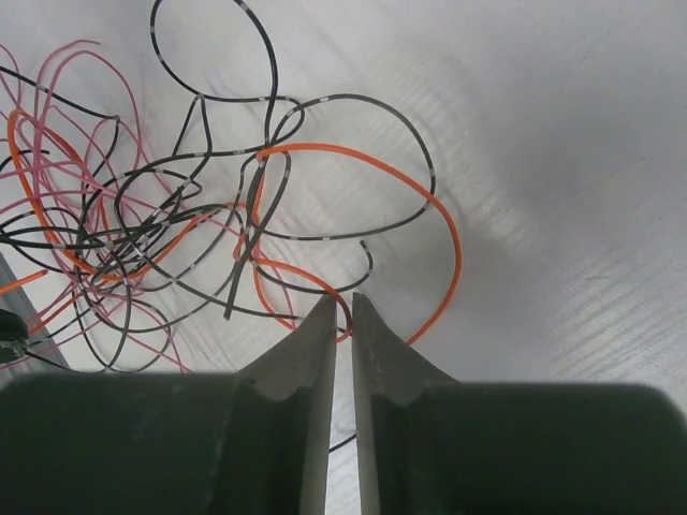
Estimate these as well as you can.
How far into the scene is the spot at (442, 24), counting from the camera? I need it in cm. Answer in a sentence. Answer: From the lens, the spot at (442, 24) is about 14.8 cm away.
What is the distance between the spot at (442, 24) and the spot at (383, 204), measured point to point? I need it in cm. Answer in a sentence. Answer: As the crow flies, the spot at (442, 24) to the spot at (383, 204) is 6.8 cm.
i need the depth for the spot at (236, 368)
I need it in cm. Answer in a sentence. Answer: The spot at (236, 368) sits 20.1 cm from the camera.
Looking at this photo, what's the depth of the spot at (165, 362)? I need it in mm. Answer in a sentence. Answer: The depth of the spot at (165, 362) is 218 mm.
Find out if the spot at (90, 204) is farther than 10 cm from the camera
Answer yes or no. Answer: Yes
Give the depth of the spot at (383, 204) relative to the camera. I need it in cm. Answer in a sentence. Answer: The distance between the lens and the spot at (383, 204) is 16.4 cm.
